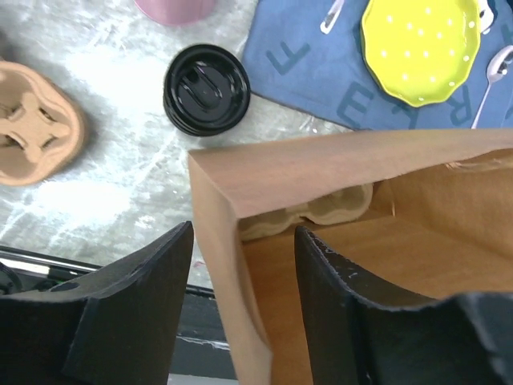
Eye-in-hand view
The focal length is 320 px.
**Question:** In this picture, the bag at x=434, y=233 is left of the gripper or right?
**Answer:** right

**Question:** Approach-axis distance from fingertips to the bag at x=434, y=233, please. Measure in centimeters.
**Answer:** 11.1 cm

